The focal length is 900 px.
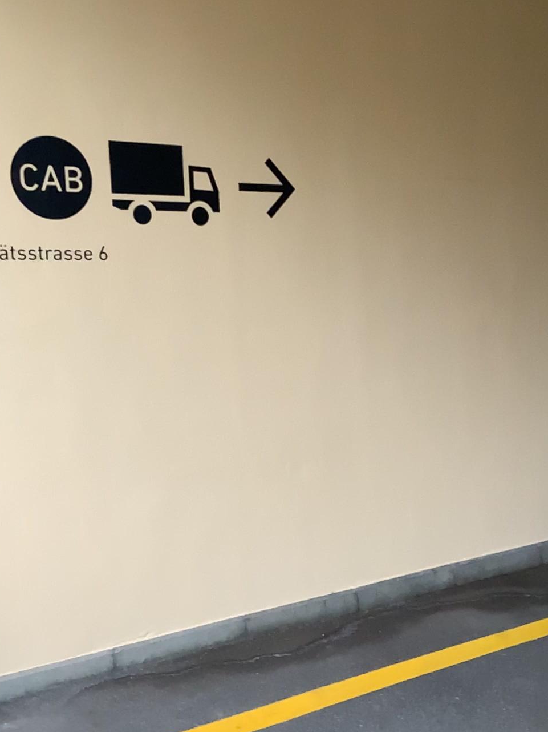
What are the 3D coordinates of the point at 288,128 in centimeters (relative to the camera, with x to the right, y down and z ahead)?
(7, -111, 424)

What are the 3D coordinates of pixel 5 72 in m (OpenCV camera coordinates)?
(-1.05, -1.15, 3.56)

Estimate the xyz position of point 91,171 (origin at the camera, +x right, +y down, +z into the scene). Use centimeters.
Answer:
(-75, -80, 375)

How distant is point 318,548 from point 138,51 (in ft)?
7.92

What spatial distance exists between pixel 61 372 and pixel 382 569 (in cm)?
195

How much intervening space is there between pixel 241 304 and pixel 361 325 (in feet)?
2.22

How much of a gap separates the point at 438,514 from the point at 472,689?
1407 millimetres

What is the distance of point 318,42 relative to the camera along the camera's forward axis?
430 centimetres

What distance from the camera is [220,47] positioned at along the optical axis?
4.04 meters

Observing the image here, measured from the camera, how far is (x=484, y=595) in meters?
4.53

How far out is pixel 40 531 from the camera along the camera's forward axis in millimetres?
3679

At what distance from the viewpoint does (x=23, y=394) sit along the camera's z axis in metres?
3.63

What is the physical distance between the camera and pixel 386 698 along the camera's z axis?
3.38m

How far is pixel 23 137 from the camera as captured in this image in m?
3.60

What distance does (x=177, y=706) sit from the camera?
3.39 m

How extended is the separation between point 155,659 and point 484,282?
8.47ft

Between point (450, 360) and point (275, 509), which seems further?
point (450, 360)

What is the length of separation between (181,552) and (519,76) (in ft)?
10.2

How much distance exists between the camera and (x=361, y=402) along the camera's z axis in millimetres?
4486
